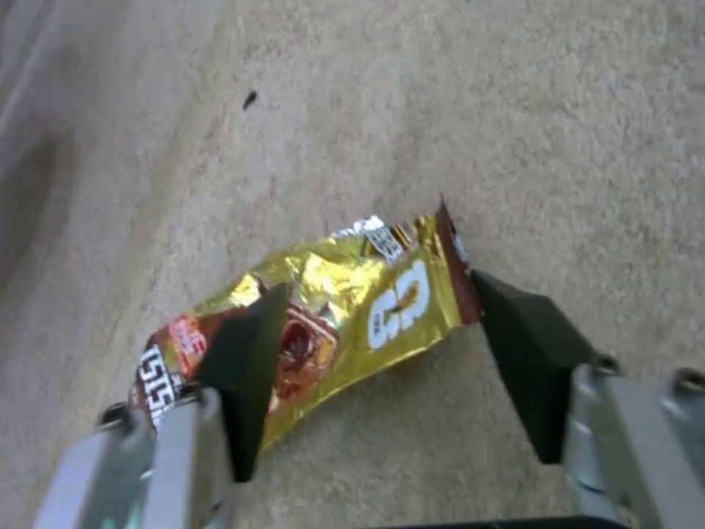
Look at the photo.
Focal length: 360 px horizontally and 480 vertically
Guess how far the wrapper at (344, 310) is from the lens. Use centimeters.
15.4
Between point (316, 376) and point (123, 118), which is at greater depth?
point (123, 118)
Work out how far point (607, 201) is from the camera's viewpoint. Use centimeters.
13.8
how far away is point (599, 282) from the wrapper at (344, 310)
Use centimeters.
9.8
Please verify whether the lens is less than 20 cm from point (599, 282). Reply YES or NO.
YES.
